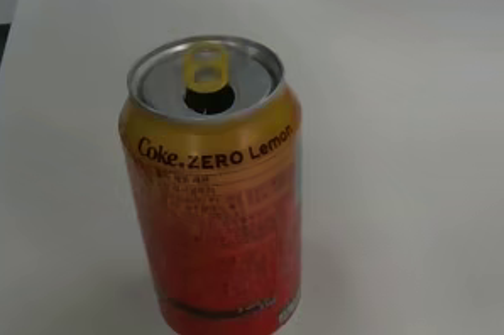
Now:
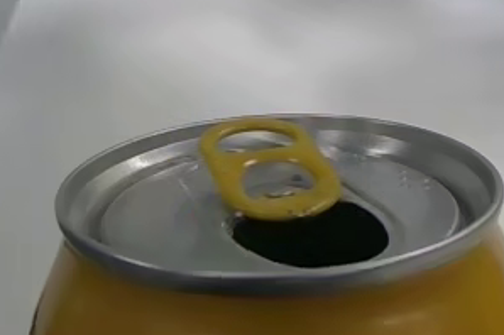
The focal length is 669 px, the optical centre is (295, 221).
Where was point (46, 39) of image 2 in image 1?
out of view
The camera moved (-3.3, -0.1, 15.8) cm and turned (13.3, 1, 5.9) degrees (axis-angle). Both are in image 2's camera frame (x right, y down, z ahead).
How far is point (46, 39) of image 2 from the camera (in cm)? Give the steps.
Same point in image 1: out of view, so can't triangulate
Depth ≈ 63.6 cm
